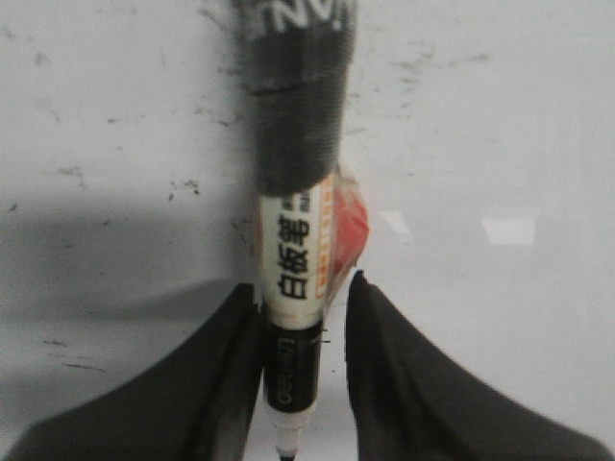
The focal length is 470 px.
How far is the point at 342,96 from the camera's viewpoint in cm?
10.3

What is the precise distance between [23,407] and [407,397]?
176 millimetres

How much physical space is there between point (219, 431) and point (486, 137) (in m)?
0.096

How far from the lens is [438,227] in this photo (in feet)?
0.469

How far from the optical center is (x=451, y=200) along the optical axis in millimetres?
137

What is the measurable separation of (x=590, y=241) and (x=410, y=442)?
0.104 metres

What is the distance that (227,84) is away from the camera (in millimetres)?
113

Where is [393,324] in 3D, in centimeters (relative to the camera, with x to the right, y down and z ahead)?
(1.8, 2.4, 10.0)

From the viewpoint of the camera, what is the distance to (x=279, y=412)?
0.399ft

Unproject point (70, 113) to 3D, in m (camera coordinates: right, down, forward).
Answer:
(-0.059, -0.024, 0.118)

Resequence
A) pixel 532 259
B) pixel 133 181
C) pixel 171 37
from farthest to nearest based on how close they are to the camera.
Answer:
pixel 532 259 > pixel 133 181 > pixel 171 37

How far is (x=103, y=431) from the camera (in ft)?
0.200

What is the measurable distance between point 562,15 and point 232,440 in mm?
114

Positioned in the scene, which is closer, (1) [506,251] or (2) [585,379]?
(1) [506,251]

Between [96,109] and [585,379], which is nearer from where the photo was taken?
[96,109]

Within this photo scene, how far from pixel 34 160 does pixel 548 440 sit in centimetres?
12.9

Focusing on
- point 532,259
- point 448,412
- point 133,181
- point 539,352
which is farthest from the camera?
point 539,352

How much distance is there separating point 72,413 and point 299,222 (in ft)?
0.186

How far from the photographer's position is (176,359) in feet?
0.270

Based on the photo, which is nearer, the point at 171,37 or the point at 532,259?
the point at 171,37

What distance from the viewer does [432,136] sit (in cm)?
12.5

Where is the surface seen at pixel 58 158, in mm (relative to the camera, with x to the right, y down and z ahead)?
(-66, -13, 126)

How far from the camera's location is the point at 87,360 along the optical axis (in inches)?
6.71
